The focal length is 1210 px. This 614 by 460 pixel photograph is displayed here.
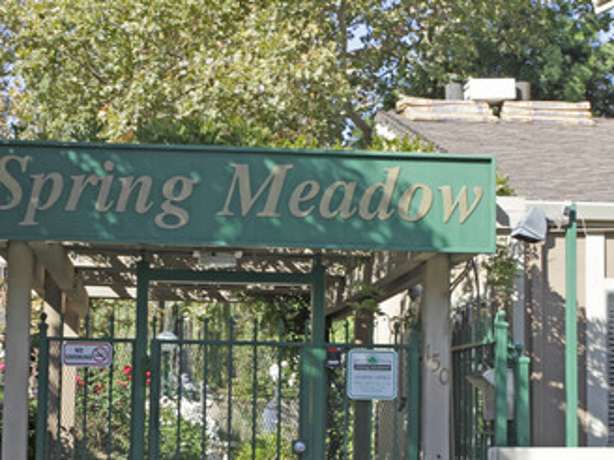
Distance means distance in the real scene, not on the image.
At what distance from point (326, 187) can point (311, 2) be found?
13.6 metres

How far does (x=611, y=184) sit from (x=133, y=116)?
10772 millimetres

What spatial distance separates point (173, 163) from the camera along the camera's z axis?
7.61 meters

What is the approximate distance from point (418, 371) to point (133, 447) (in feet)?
6.61

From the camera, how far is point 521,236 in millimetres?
7839

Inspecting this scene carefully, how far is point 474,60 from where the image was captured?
28.8 metres

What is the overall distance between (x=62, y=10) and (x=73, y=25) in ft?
1.07

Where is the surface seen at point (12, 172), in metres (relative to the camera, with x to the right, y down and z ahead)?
(-1.84, -0.36, 7.43)

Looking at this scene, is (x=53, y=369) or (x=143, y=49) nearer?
(x=53, y=369)

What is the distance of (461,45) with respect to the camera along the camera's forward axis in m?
22.4

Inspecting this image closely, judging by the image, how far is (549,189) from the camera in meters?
10.3

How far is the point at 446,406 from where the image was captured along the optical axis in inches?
325

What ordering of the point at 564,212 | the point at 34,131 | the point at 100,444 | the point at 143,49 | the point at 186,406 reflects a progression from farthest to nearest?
the point at 34,131
the point at 143,49
the point at 186,406
the point at 100,444
the point at 564,212

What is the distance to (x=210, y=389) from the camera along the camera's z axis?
873cm

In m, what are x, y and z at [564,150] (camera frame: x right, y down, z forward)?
(2.55, -0.79, 12.31)

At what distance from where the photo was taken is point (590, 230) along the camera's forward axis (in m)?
9.65

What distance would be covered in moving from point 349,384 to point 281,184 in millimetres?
1478

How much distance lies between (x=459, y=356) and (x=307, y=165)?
233 centimetres

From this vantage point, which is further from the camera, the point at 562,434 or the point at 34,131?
the point at 34,131

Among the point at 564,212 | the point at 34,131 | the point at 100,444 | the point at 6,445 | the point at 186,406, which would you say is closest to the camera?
the point at 6,445

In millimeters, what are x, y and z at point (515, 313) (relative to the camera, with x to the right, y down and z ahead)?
(1607, 647, 9481)

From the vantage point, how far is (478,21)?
22.6m
